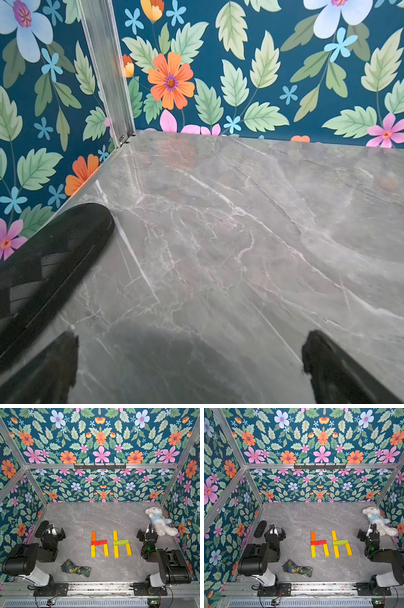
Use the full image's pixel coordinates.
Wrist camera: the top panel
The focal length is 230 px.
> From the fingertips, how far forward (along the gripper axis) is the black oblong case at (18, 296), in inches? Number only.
2.5
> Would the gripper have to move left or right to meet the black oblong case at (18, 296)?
left
